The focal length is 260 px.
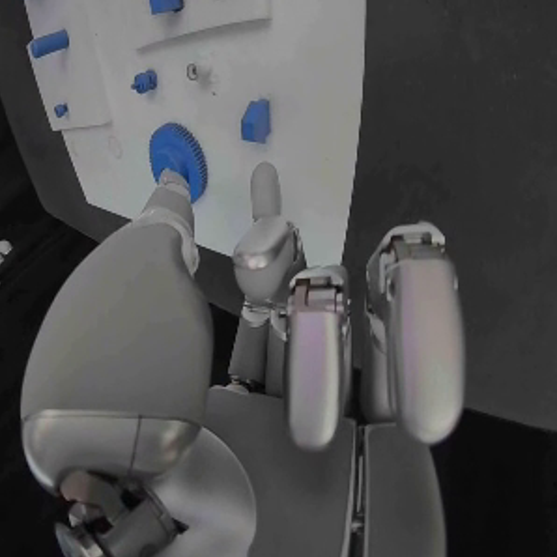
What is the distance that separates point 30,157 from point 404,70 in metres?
0.623

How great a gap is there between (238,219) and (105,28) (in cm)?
18.5

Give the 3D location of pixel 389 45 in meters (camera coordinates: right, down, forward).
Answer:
(0.064, -0.093, 0.106)

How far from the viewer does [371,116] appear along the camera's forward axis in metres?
0.132

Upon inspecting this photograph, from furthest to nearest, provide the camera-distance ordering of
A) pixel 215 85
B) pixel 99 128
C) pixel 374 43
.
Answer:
pixel 99 128 > pixel 215 85 > pixel 374 43

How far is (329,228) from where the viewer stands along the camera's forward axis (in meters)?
0.182

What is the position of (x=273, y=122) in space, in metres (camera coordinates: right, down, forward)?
(-0.001, -0.080, 0.150)

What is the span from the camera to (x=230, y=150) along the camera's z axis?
0.570 feet

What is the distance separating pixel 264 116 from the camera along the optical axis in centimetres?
14.1

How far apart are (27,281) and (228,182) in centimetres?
97.1

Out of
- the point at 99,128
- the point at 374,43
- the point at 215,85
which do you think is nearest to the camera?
the point at 374,43

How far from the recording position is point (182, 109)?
0.547 ft

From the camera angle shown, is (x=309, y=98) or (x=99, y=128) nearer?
(x=309, y=98)

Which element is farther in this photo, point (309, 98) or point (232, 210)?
point (232, 210)

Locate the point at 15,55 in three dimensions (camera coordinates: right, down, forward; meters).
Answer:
(-0.398, -0.280, 0.181)

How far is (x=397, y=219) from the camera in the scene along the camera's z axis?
16.2 cm

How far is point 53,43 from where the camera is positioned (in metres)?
0.123

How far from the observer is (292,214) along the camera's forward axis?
7.35 inches

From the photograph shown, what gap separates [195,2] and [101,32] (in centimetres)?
11.4

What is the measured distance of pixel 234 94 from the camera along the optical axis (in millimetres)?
147

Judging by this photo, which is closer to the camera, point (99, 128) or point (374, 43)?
point (374, 43)

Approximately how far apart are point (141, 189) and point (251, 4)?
199mm
